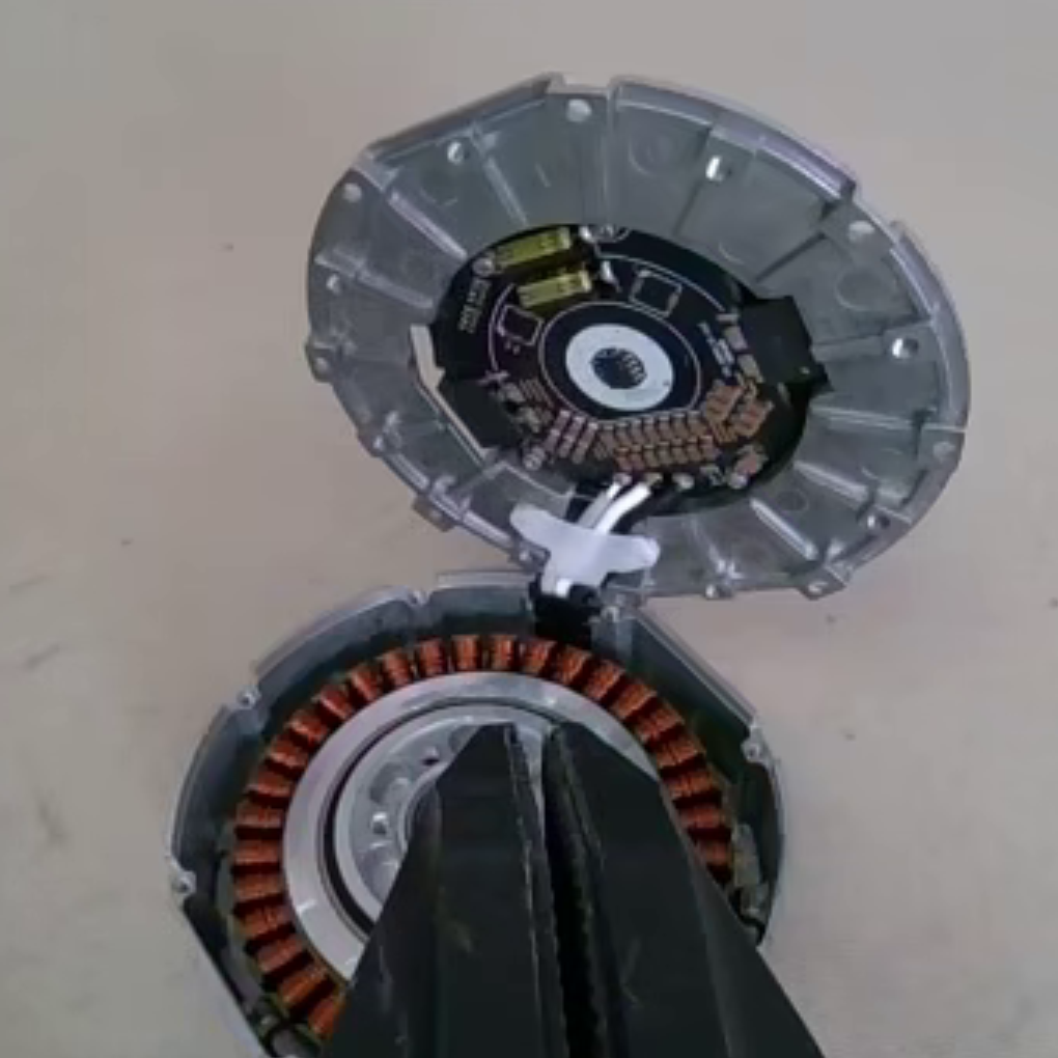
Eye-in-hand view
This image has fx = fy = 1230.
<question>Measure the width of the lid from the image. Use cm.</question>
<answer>9.0 centimeters.</answer>
